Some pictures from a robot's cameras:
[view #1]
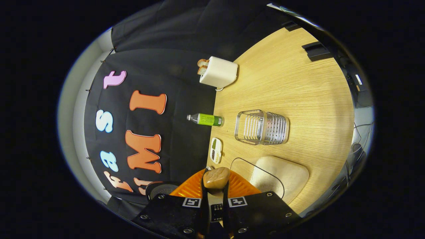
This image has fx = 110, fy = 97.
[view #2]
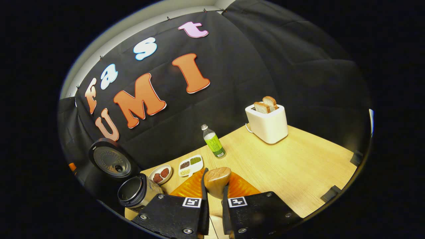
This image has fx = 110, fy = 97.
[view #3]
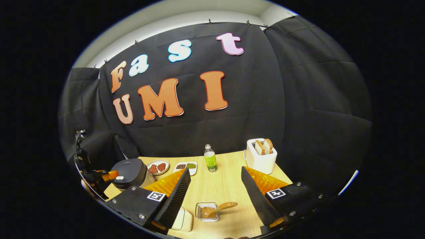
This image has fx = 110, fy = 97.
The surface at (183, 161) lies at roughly 74 centimeters from the camera.
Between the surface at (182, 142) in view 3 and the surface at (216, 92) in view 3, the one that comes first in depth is the surface at (216, 92) in view 3.
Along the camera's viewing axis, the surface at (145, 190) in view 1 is 30 centimeters out.
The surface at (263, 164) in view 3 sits 41 centimeters from the camera.
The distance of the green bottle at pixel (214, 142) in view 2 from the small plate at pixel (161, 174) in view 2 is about 45 centimeters.
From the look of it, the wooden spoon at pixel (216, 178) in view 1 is 10 centimeters from the camera.
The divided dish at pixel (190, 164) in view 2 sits 55 centimeters from the camera.
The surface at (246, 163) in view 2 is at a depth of 39 centimeters.
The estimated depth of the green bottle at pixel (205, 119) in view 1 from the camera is 55 centimeters.
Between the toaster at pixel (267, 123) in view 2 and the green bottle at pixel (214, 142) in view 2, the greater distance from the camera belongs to the green bottle.
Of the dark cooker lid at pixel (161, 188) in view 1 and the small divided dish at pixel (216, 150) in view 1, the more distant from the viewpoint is the small divided dish.
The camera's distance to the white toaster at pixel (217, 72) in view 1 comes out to 42 centimeters.
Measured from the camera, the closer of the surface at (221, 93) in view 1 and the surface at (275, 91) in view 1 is the surface at (275, 91) in view 1.
